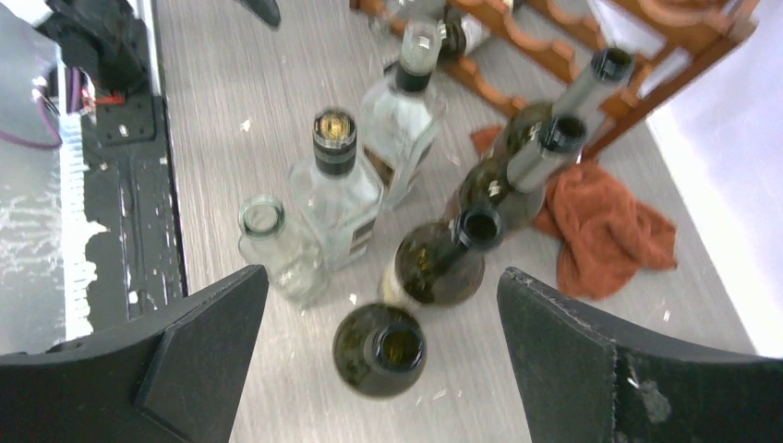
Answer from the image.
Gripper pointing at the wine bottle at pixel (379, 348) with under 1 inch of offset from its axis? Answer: no
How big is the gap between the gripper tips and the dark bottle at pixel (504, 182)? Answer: ~8.4 inches
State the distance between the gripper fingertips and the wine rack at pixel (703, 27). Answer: ~15.5 inches
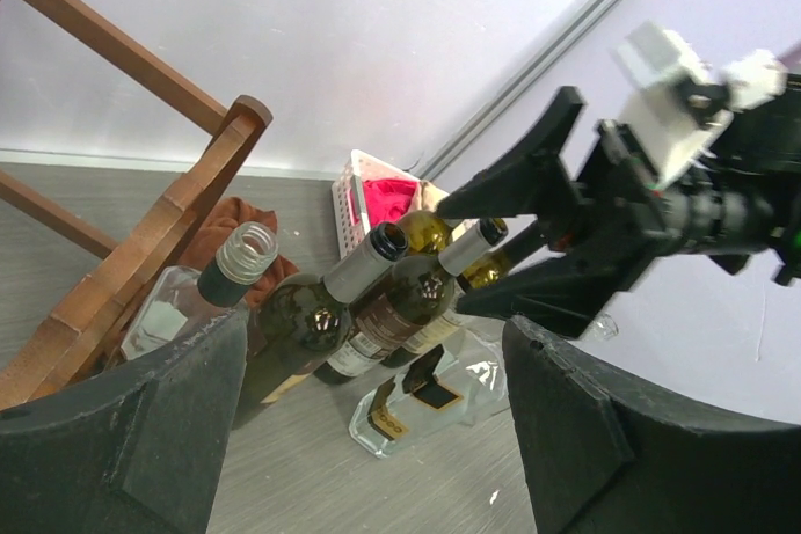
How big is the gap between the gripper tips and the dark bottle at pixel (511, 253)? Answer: ~17.5 inches
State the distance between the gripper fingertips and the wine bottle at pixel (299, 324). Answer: ~9.7 inches
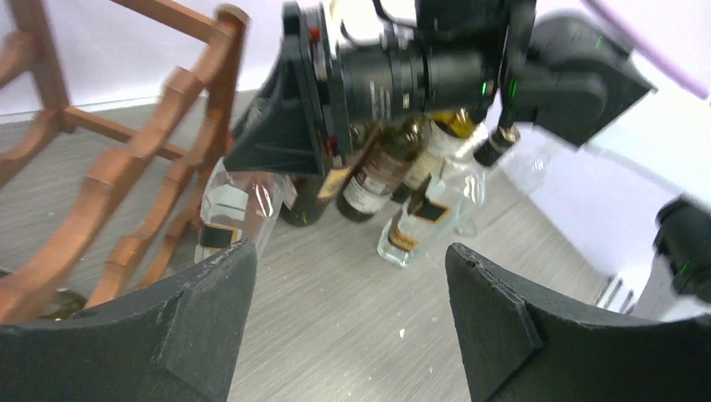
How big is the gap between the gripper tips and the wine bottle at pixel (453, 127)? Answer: ~16.9 inches
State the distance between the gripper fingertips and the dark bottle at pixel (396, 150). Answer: ~13.7 inches
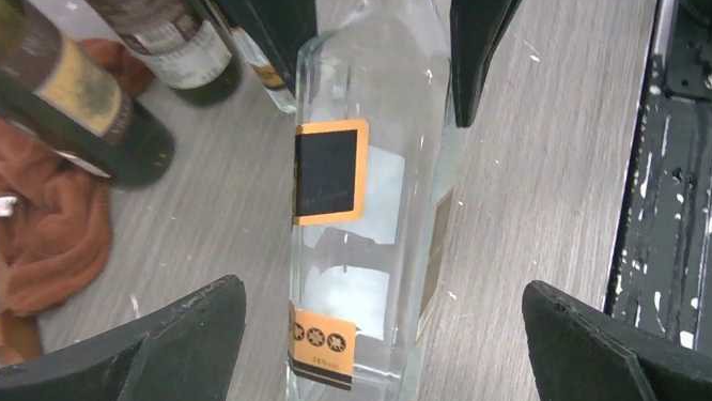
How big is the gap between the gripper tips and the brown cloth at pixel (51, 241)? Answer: ~14.3 inches
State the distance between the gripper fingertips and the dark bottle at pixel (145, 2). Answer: ~11.9 inches
